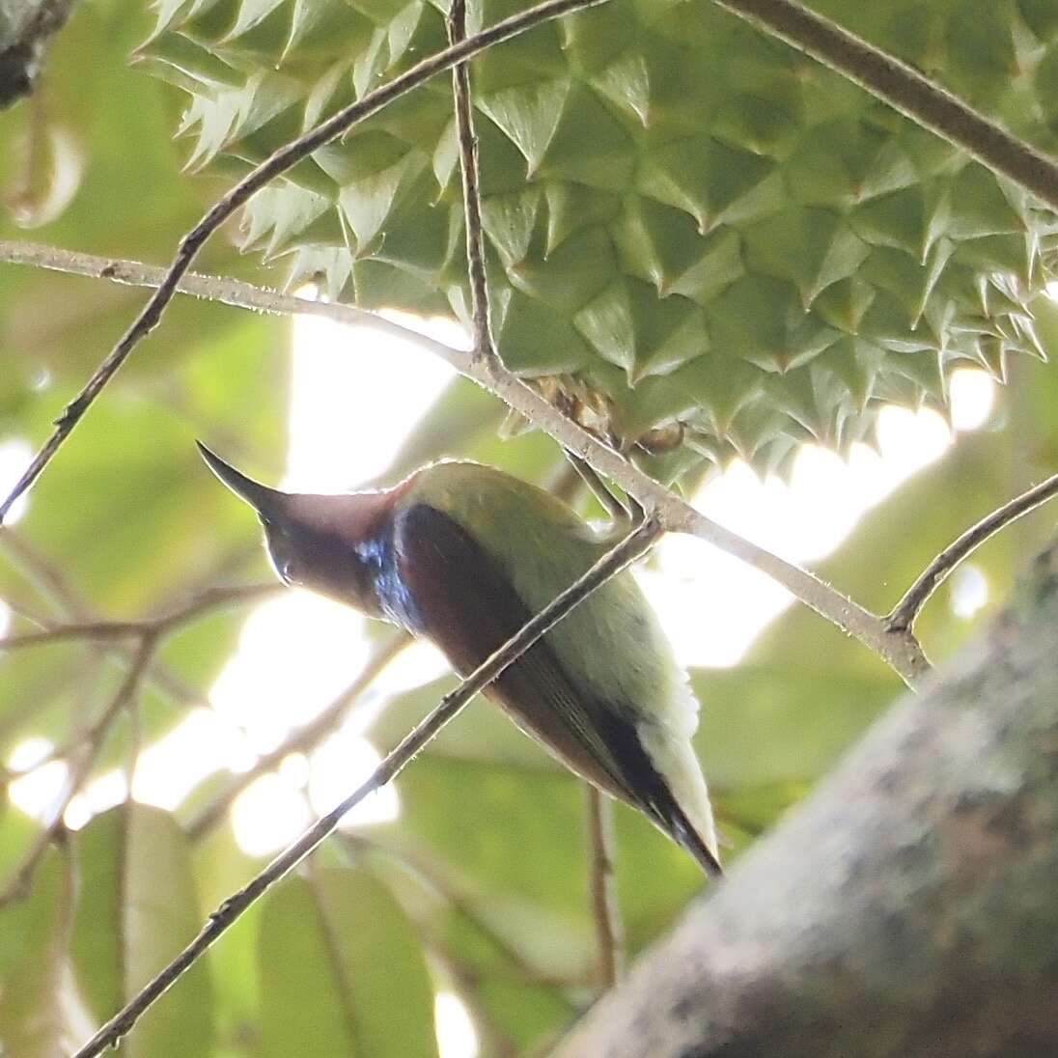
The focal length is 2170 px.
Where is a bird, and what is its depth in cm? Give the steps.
Position in the image: (487, 595)
Endpoints: (199, 442), (715, 832)
Apparent span = √((715 - 199)² + (832 - 442)²) = 647 px
Real span ≈ 10.2 cm
Distance = focal length · real span / apparent span = 2170 · 10.2 / 647 = 34.2 cm
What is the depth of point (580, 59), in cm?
24.0
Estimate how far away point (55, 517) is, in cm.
38.3
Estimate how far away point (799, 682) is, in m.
0.33
